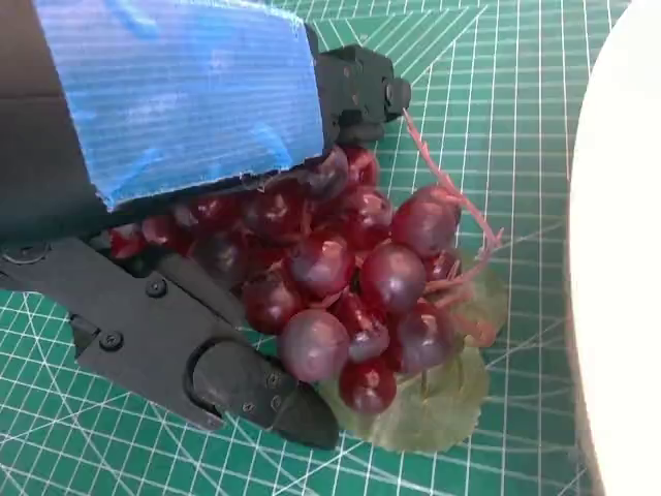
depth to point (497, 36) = 207 millimetres
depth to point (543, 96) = 181 millimetres
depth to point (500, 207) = 159 millimetres
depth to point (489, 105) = 186 millimetres
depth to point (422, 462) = 123 millimetres
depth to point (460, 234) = 156 millimetres
